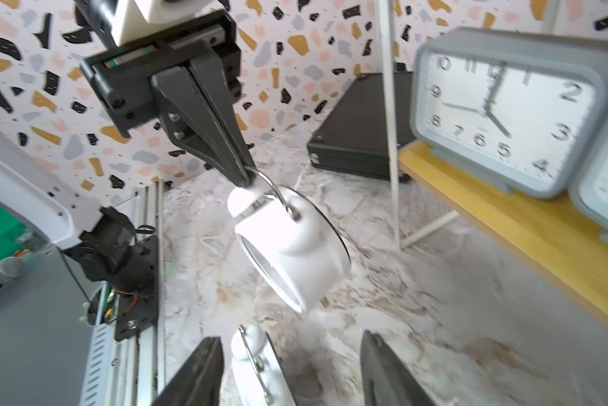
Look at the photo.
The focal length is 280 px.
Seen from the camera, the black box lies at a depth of 53 cm.
